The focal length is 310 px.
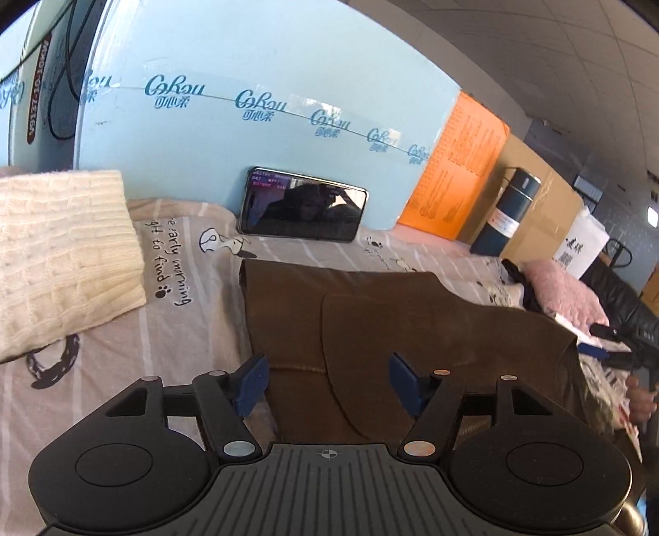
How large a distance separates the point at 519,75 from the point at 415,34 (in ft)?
5.358

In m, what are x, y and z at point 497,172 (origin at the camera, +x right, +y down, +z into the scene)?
(0.355, -0.239, 0.558)

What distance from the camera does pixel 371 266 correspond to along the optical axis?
0.364 metres

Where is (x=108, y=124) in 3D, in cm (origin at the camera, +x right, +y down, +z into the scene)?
(-19.1, -13.6, 18.6)

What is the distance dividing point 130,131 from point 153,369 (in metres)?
0.203

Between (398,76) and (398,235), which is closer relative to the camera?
(398,76)

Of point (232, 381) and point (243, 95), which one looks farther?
point (243, 95)

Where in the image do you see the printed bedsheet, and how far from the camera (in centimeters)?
[177,326], 18.5 centimeters

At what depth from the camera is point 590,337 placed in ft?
1.487

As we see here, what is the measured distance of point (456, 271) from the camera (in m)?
0.482

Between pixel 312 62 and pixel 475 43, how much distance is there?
452.1 centimetres

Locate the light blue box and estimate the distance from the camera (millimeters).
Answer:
(267, 66), 234 millimeters

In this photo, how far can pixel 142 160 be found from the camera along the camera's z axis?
0.746 ft

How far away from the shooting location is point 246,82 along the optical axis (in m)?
0.236

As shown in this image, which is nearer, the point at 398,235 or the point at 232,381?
the point at 232,381

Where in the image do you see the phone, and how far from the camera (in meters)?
(302, 206), 0.347 meters

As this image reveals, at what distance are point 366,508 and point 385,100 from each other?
1.307ft

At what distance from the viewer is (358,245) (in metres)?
0.413

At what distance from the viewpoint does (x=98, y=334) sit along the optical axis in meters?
0.151

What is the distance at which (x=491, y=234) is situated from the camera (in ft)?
1.923

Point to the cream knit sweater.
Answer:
(61, 256)
